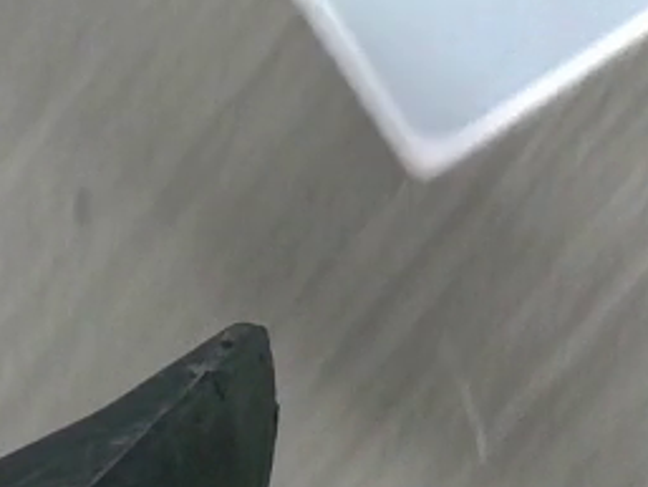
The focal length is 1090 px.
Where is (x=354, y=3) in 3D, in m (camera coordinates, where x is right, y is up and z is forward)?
(0.007, 0.052, 0.237)

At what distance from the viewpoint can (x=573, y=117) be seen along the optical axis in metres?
0.24

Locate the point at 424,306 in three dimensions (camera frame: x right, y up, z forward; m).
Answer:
(0.024, -0.014, 0.250)

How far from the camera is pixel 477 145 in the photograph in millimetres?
242

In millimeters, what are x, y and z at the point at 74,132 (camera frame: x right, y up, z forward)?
(-56, 26, 268)

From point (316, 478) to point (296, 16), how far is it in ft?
0.35

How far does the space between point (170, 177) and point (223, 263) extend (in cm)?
2.3

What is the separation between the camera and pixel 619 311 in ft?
0.78

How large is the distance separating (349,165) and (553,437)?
78mm

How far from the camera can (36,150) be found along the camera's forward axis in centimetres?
27.1

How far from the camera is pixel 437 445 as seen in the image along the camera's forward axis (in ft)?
0.83

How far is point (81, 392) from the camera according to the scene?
27.3 centimetres

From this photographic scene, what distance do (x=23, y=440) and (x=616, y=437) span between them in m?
0.14

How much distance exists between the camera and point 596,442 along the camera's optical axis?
242 millimetres

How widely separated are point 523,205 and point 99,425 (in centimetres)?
14.8

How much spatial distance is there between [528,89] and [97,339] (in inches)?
4.70

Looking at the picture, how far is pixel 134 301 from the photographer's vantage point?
26.8 centimetres

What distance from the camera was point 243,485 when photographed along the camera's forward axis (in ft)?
0.45
